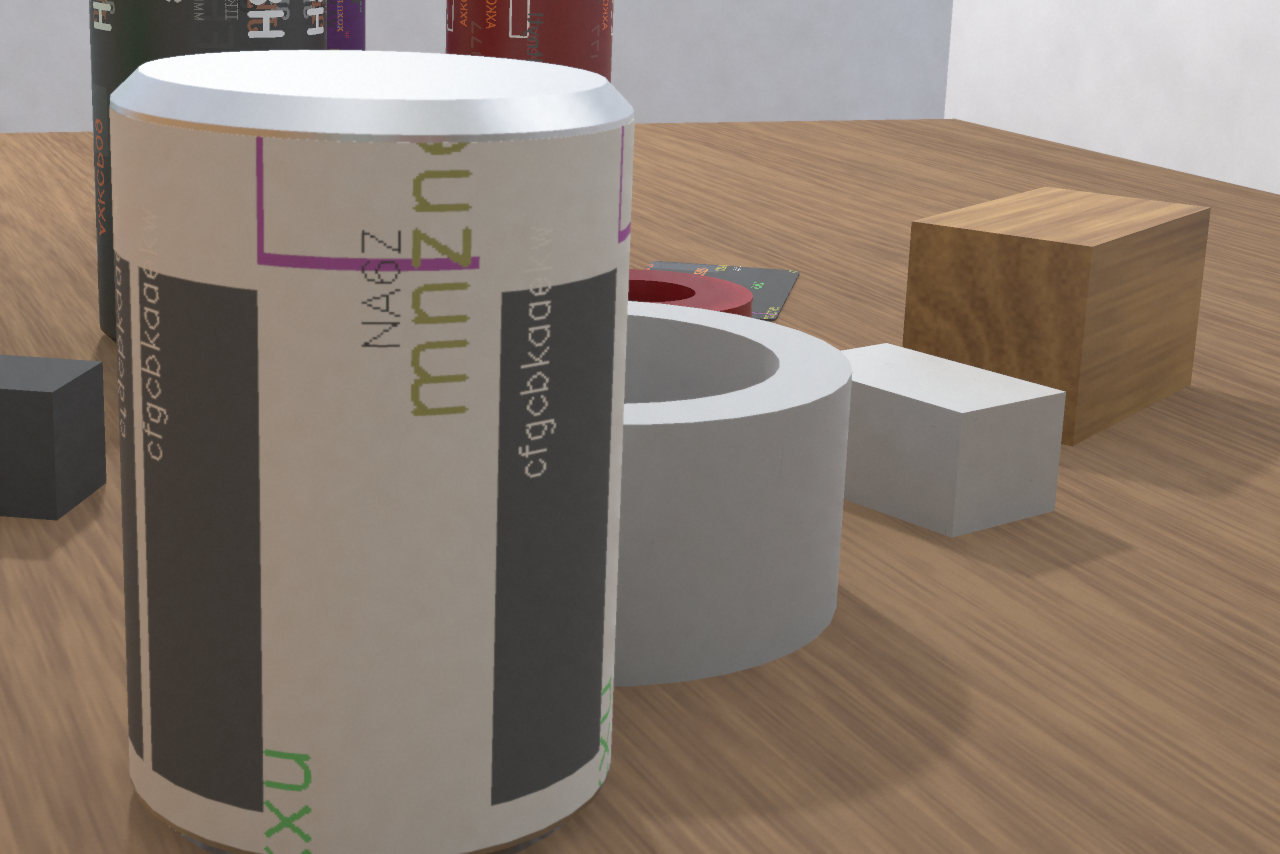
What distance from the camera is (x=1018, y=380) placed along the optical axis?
0.472 m

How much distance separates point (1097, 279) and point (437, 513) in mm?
289

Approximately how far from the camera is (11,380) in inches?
17.21

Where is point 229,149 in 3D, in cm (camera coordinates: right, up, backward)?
(-5.2, 3.5, -26.0)

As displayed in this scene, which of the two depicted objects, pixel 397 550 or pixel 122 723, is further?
pixel 122 723

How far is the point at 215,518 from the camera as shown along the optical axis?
27.4cm

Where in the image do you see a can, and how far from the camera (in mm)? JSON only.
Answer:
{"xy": [370, 444], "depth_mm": 267}

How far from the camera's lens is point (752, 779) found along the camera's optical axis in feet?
1.069

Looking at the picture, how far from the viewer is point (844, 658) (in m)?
0.377

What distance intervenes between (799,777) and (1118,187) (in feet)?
2.302

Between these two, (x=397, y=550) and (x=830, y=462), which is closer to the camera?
(x=397, y=550)

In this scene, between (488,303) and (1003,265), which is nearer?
(488,303)

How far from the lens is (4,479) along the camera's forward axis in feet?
1.429

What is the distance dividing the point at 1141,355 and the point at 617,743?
0.270 metres

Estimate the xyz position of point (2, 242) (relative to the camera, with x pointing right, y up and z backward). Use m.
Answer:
(-0.230, 0.067, -0.736)

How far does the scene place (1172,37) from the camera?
1.038 m

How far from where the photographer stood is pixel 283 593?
27.3 centimetres

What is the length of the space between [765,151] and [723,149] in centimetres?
2.2
